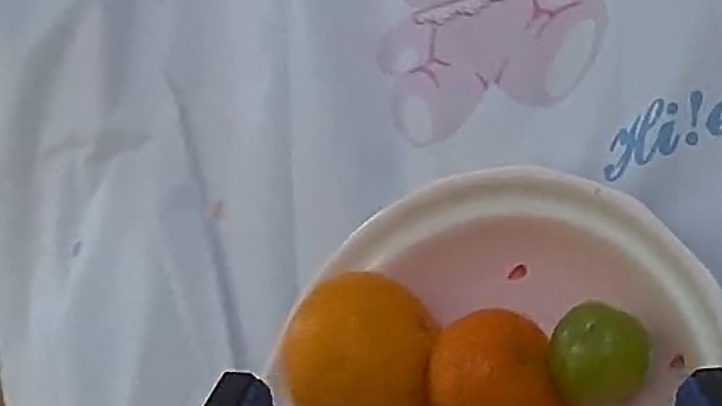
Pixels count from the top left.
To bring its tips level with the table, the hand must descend 10.4 cm.
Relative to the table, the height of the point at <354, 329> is 4.4 cm.
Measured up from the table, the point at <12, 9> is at 9.4 cm.
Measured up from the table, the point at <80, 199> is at 2.7 cm.
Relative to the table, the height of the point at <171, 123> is 1.7 cm.
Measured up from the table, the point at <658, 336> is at 0.0 cm.
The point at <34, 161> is 4.8 cm above the table.
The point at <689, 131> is 0.0 cm above the table.
